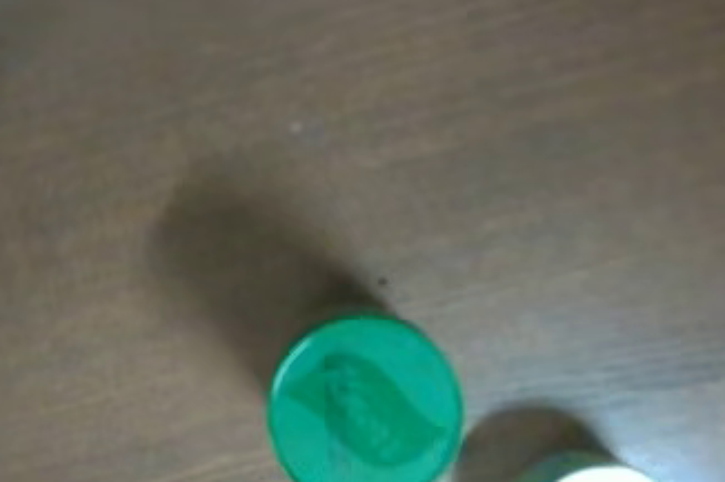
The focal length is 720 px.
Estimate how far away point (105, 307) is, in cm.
31.5
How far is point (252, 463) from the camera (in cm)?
32.1
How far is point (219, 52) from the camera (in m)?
0.31
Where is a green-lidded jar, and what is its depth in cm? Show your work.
Position in the image: (365, 396)
Opposite edges: (267, 412), (461, 412)
Size in the image = 461 - 267 = 194 px
Physical size ~ 6.4 cm
Distance = focal length * physical size / size in the image = 720 * 6.4 / 194 = 23.8 cm
